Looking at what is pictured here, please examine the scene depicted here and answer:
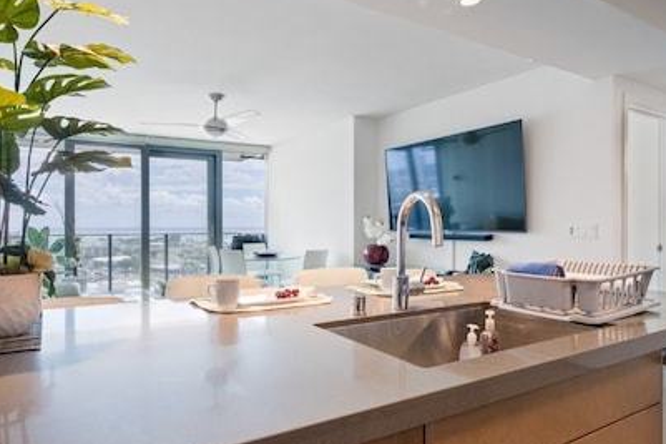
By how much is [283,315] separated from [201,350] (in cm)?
41

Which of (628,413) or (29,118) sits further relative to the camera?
(628,413)

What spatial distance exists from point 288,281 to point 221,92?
3.08m

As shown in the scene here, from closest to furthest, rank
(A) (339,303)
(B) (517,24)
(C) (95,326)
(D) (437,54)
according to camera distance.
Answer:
(C) (95,326) < (A) (339,303) < (B) (517,24) < (D) (437,54)

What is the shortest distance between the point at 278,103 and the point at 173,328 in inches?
152

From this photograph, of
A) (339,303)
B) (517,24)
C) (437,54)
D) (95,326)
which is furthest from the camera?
(437,54)

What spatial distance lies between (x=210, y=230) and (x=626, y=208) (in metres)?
5.00

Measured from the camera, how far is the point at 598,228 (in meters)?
3.53

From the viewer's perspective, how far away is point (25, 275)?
947mm

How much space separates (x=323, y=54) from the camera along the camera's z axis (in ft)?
11.0

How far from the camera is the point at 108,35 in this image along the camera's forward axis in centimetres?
283

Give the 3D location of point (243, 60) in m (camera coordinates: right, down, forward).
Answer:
(-0.71, -1.25, 3.40)

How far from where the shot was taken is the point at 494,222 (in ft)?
13.5

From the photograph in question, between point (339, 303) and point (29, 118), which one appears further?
point (339, 303)

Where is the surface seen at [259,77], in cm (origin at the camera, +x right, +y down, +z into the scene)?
(-65, -125, 381)

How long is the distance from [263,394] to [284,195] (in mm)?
6008

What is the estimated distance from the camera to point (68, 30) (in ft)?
9.04

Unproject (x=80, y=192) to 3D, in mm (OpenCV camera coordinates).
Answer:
(-3413, -401, 5656)

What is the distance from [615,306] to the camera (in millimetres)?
1373

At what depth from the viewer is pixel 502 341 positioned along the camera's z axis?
148 cm

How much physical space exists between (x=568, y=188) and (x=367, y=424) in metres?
3.62

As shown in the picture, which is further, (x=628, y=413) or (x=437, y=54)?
(x=437, y=54)

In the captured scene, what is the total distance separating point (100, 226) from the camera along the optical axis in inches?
229
